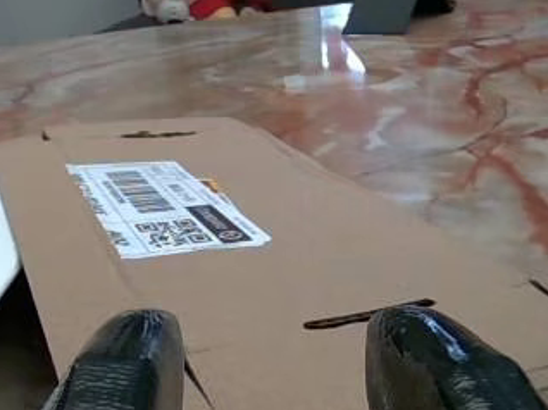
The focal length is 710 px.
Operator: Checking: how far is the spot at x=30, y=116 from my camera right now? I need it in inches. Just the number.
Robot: 21.8
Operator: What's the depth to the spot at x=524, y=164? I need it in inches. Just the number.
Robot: 13.5
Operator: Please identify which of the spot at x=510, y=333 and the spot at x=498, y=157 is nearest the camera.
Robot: spot at x=510, y=333
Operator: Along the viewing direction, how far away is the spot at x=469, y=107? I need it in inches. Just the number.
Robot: 17.1
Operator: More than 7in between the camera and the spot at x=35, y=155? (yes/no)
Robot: Yes
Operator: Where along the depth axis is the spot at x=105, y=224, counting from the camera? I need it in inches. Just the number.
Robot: 9.3
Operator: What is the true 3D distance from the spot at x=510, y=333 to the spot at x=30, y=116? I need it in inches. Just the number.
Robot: 18.4
